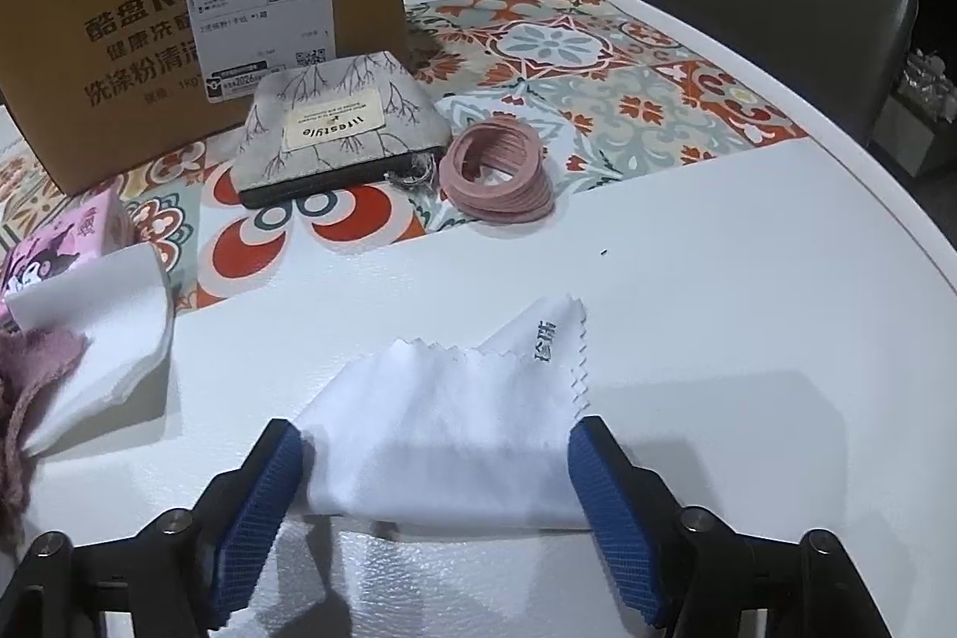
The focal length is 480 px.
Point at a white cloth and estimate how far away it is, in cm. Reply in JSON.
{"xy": [433, 436], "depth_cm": 11.2}
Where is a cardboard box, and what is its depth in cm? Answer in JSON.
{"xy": [80, 28], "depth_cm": 15.9}
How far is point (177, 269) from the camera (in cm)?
17.8
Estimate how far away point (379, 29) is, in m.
0.230
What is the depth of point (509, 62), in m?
0.264
